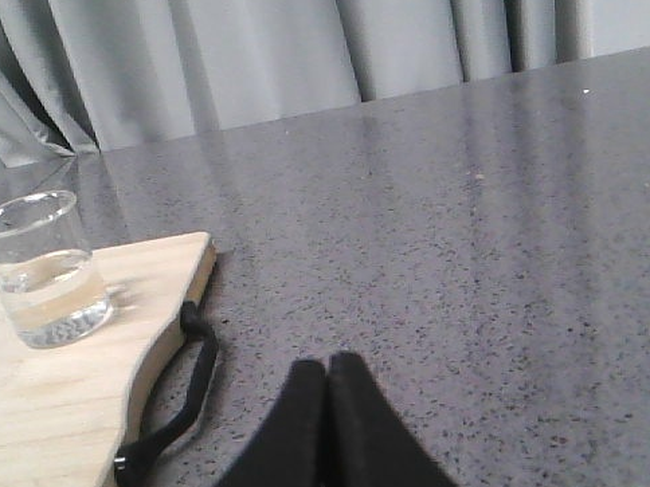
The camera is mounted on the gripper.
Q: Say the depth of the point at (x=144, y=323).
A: 31.0 cm, roughly.
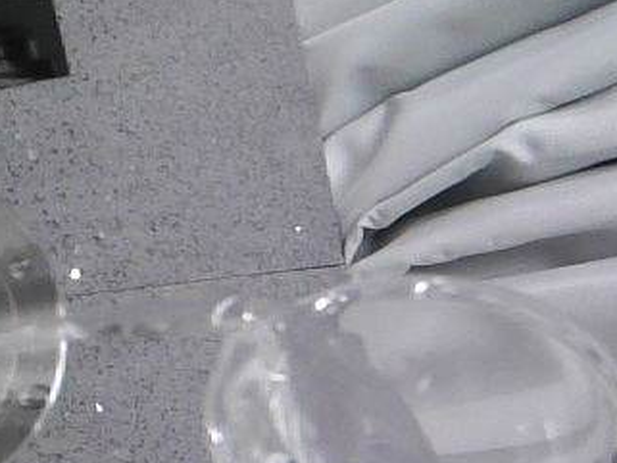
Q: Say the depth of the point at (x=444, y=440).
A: 13.2 cm, roughly.
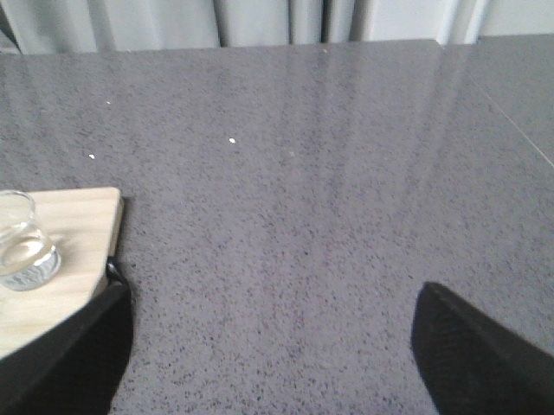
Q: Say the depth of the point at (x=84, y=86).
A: 56.7 cm, roughly.
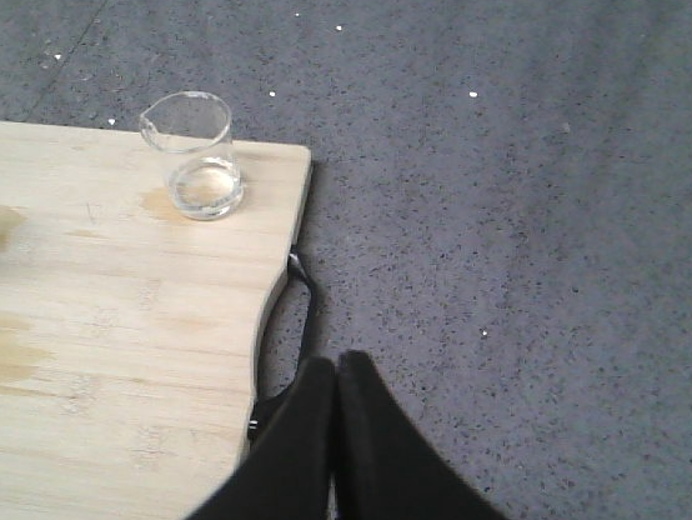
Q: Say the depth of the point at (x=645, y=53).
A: 48.6 cm, roughly.
